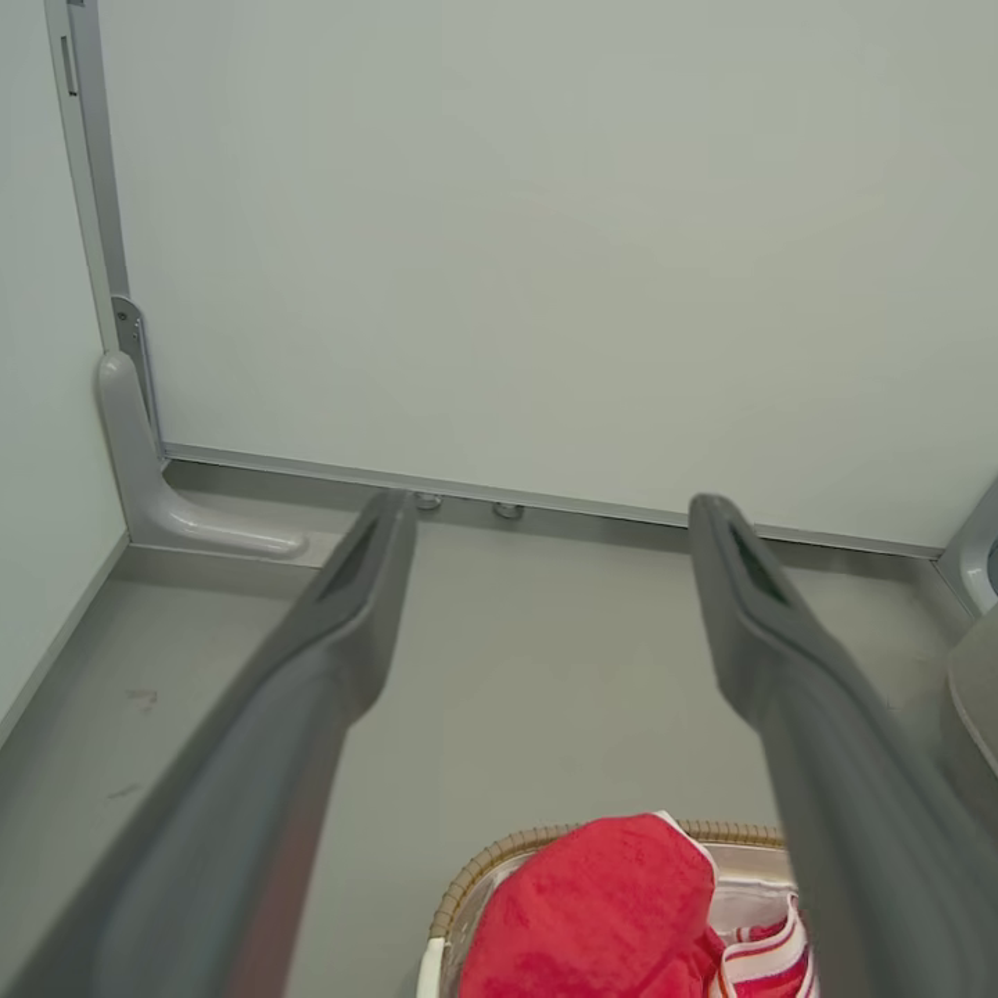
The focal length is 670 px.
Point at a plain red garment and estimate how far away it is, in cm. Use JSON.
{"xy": [596, 916], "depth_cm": 35.3}
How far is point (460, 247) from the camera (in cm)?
59.6
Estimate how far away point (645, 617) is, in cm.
76.2
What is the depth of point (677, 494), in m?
0.777
